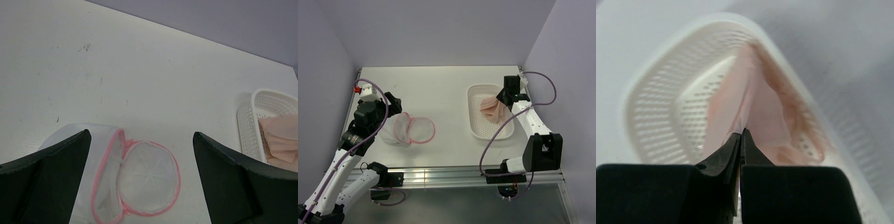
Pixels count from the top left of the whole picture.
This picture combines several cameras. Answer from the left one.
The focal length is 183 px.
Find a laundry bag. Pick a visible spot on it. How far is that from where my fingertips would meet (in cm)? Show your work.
Where the fingertips would meet: pixel (141, 135), depth ≈ 14.9 cm
Laundry bag: pixel (140, 179), depth ≈ 40.7 cm
Forward = object depth - fingertip depth = 40.7 - 14.9 = 25.8 cm
Right of the fingertips ≈ -1.2 cm
Down from the fingertips ≈ 13.0 cm
Distance = sqrt(forward^2 + right^2 + down^2) = sqrt(25.8^2 + (-1.2)^2 + 13.0^2) = 28.9 cm
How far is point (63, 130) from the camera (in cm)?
38.7
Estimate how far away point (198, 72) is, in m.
0.591
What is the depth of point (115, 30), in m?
0.544
